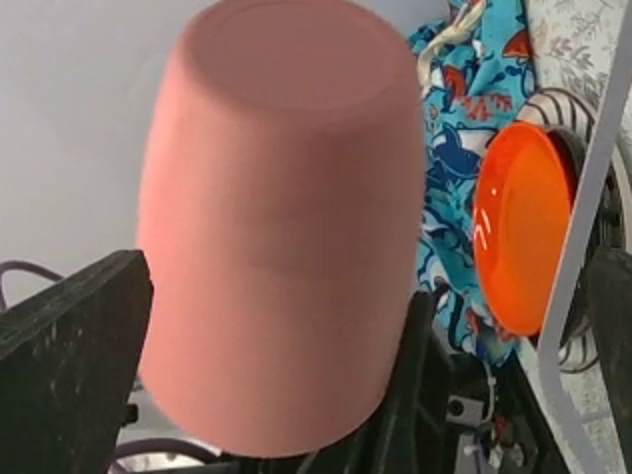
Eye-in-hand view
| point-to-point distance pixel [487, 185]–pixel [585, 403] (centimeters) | 18 |
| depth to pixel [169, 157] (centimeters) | 17 |
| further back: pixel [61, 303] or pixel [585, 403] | pixel [585, 403] |
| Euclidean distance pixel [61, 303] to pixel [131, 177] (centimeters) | 81 |
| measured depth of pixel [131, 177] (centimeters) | 90 |
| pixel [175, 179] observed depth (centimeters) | 17 |
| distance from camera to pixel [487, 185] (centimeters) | 61 |
